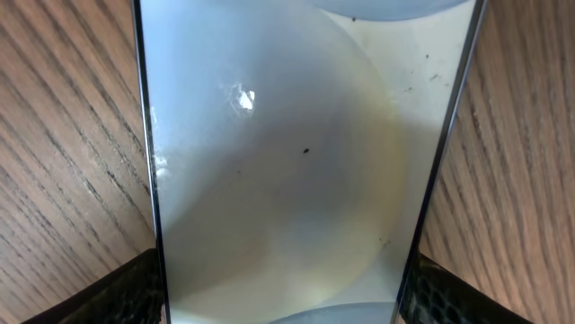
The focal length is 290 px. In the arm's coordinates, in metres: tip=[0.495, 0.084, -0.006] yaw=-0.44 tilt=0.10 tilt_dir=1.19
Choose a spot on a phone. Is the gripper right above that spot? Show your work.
Phone: pixel (300, 89)
Going straight down, the gripper lands at: (285, 265)
Offset right in the image ≈ 0.004 m
Offset up in the image ≈ 0.056 m
Image right, in the arm's axes = (cos(yaw), sin(yaw)) = (cos(-0.44), sin(-0.44)) = (0.905, -0.426)
Image up, in the arm's axes = (-sin(yaw), cos(yaw)) = (0.426, 0.905)
Move = offset right * image right + offset up * image up = 0.004 * (0.905, -0.426) + 0.056 * (0.426, 0.905) = (0.027, 0.049) m
New position = tip + move = (0.495, 0.084) + (0.027, 0.049) = (0.522, 0.133) m
Length of the move = sqrt(0.027^2 + 0.049^2) = 0.056 m
Lined up (within 0.02 m)? 0.056 >= 0.02, so no
